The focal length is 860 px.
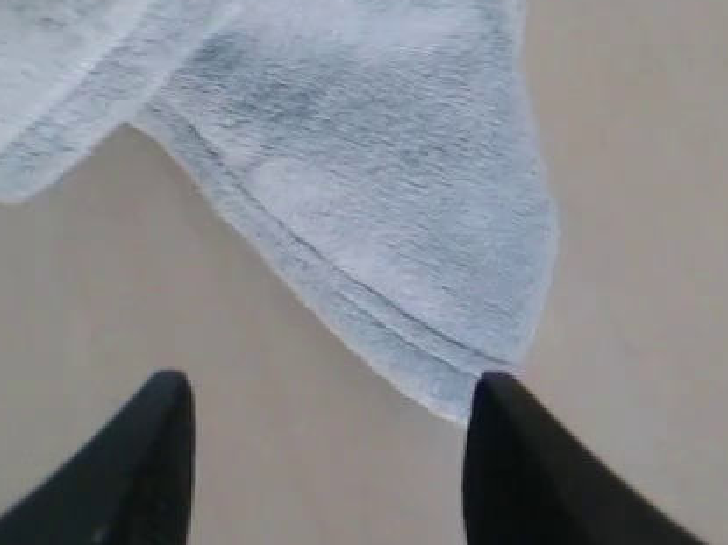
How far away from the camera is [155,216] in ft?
0.990

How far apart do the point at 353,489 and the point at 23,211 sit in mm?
149

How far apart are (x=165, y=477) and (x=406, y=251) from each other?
0.624 feet

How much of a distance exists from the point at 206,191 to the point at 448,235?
0.082m

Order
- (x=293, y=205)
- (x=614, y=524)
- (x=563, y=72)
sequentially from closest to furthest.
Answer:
(x=614, y=524) → (x=293, y=205) → (x=563, y=72)

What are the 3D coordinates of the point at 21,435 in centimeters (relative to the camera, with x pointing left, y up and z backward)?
(11.3, -5.4, -29.0)

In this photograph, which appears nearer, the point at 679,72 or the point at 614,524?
the point at 614,524

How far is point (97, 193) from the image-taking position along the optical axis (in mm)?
303

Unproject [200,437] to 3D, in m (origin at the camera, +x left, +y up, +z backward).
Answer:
(0.054, -0.054, -0.290)

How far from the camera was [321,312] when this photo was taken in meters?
0.284

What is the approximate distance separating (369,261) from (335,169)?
3.2 centimetres

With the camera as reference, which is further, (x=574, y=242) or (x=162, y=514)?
(x=574, y=242)

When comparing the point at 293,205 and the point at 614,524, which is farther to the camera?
the point at 293,205

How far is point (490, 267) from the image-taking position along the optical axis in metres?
0.286

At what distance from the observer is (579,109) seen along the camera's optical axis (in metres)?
0.309

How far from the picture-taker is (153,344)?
0.294 meters

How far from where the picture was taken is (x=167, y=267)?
11.76 inches

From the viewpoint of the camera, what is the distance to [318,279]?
0.281 metres

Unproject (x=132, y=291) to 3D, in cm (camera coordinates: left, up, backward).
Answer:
(8.0, -0.7, -29.7)

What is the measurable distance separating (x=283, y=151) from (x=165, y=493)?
189 millimetres

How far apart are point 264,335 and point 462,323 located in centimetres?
6.7

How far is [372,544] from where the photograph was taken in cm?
28.5

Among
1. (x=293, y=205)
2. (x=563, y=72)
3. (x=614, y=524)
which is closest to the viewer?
(x=614, y=524)
